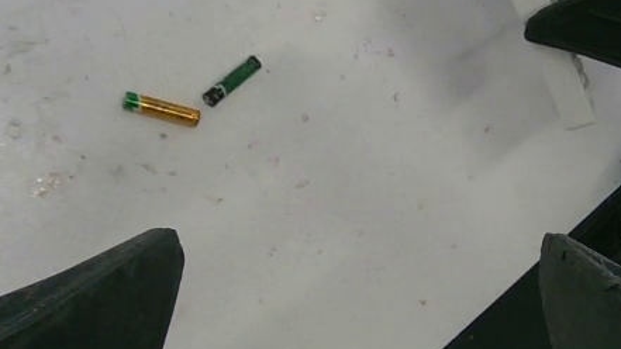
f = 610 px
1. find the forward offset of the dark green battery located at (252,65) from the fingertips along the gripper's pointing direction
In cm, please. A rough figure will do.
21
2. In this image, is the yellow-gold battery located at (144,104) less than 50 cm from the tips of the fingers? (Y/N)
Y
3. What's the left-right separation from the fingertips to the dark green battery located at (252,65)? In cm, please. A rough figure will do. Positive means right.
-8
